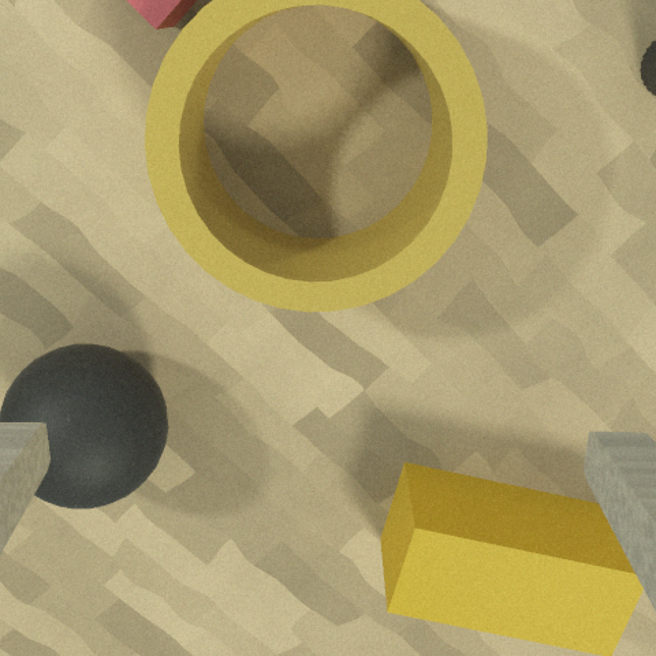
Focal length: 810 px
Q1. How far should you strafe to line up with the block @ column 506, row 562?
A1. 0.065 metres to the right

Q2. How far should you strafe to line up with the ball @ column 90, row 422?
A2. 0.071 metres to the left

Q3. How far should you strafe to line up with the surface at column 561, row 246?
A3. 0.084 metres to the right

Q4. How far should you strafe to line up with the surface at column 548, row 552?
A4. 0.080 metres to the right

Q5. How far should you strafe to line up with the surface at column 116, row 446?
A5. 0.064 metres to the left

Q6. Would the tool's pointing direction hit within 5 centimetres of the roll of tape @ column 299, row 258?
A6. yes

